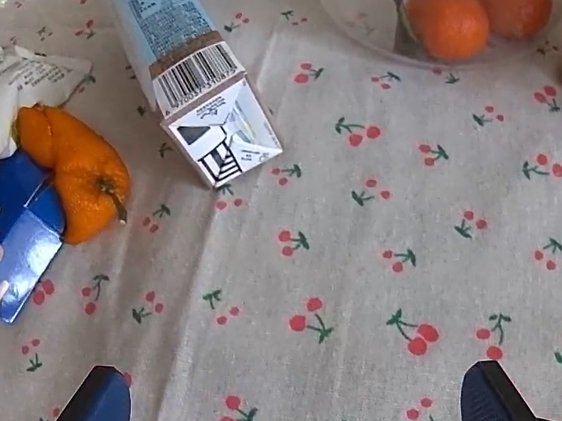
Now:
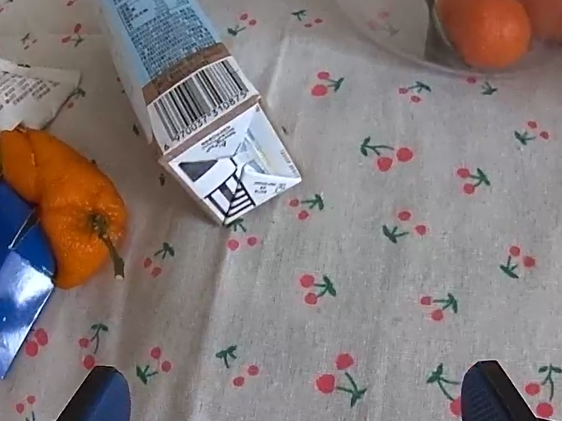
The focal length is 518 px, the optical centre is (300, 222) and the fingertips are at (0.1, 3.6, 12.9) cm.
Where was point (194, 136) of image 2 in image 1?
[191, 104]
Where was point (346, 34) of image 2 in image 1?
[327, 31]
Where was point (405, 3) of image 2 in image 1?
[380, 5]
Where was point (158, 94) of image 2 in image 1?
[162, 71]
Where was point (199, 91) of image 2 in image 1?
[196, 68]
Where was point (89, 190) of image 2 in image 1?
[97, 158]
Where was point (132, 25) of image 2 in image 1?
[141, 15]
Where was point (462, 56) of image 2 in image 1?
[426, 49]
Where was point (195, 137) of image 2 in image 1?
[192, 104]
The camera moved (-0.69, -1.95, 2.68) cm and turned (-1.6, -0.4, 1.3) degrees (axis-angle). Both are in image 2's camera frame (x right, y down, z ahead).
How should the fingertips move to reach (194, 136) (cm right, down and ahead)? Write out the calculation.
In image 1: (191, 104)
Lens distortion: small
Corrected for the turn = (191, 104) rotated by (1.6, 0.4, -1.3) degrees = (191, 91)
Shift in y = 91 - 136 = -45 px
Pixels from centre = 91 - 222 = -131 px
Depth = (focal length · move down - pixels from centre · move ahead) / shift = (518 · (-1.95) - (-131) · 2.68) / (-45) = (-1010.1 - (-351.08)) / (-45) = -659.02 / (-45) = 14.6 cm
Right of the camera = (x - centre x) · depth / focal length = (194 - 300) · 14.6 / 518 = -3.0 cm
Down from the camera = (y - centre y) · depth / focal length = (136 - 222) · 14.6 / 518 = -2.4 cm
From the fingertips = (right, down, depth) - fingertips = (-3.0, -2.4, 14.6) - (0.1, 3.6, 12.9) = (-3.1, -6.0, 1.7) cm
Would the fingertips close on that exact spot? no
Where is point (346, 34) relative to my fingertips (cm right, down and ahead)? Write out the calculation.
In image 1: (327, 31)
Lens distortion: small
Corrected for the turn = (327, 31) rotated by (1.6, 0.4, -1.3) degrees = (326, 14)
Shift in x = 326 - 346 = -20 px
Pixels from centre = 326 - 300 = 26 px
Depth = (focal length · move right - pixels from centre · move ahead) / shift = (518 · (-0.69) - 26 · 2.68) / (-20) = (-357.42 - 69.68) / (-20) = -427.1 / (-20) = 21.4 cm
Right of the camera ≈ 2.0 cm
Down from the camera ≈ -8.1 cm
From the fingertips = (right, down, depth) - fingertips = (2.0, -8.1, 21.4) - (0.1, 3.6, 12.9) = (1.9, -11.7, 8.5) cm
Would the fingertips close on that exact spot? no
